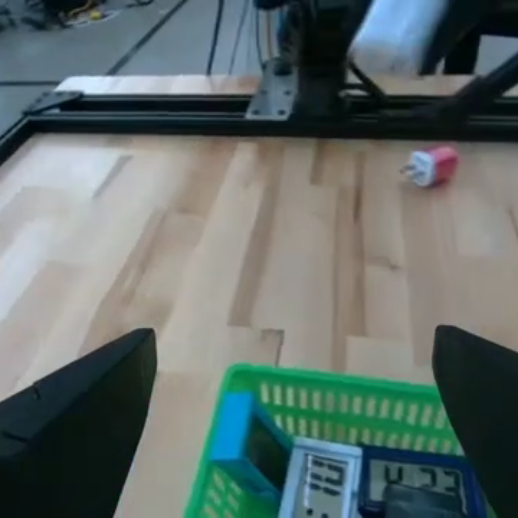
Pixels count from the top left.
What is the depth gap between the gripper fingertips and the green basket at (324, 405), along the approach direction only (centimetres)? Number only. 11.1
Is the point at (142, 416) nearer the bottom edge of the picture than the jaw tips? yes
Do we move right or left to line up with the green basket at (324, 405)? right
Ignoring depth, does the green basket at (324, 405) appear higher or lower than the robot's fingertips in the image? lower
